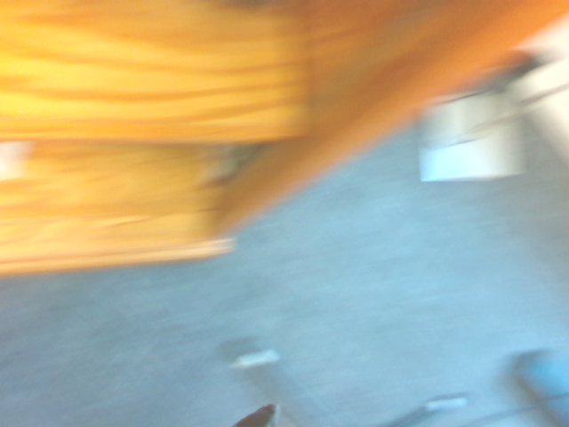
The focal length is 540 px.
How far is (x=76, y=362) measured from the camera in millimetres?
1002

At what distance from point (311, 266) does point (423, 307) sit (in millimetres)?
306

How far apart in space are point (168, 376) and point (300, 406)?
29.0 centimetres

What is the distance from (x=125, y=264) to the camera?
39.95 inches

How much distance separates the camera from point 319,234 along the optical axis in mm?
1235

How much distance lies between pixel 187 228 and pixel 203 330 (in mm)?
220

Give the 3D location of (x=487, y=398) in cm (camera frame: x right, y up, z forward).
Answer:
(49.2, -46.3, 132.7)

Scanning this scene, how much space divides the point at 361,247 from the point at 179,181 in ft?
1.504

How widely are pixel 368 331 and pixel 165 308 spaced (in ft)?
1.510

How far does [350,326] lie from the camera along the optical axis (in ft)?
4.015

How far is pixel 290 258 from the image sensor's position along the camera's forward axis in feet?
3.949

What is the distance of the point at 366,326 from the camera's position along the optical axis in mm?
1234

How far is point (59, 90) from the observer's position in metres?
0.559

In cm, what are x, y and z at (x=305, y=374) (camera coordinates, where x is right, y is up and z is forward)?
(4.2, -36.0, 117.4)

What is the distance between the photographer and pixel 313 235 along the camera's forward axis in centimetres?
123.0

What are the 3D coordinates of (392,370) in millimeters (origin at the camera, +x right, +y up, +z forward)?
(243, -370, 1236)

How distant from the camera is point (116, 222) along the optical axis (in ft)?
3.291

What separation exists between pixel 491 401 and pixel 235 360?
2.157ft
